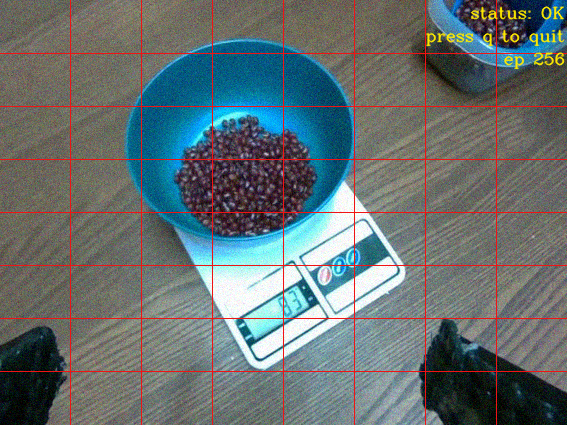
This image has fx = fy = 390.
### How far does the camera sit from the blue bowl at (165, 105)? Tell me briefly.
Close to 306 mm.

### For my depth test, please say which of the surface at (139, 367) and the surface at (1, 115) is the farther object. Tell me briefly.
The surface at (1, 115) is the farther one.

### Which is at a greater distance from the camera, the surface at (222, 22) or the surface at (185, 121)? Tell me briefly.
The surface at (222, 22) is the farther one.

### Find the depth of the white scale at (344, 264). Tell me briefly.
Close to 333 mm.

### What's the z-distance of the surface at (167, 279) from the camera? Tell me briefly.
I'd estimate 341 mm.

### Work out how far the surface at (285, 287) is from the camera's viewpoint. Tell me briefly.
About 324 mm.

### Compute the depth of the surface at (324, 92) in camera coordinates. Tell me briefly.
The surface at (324, 92) sits about 309 mm away.

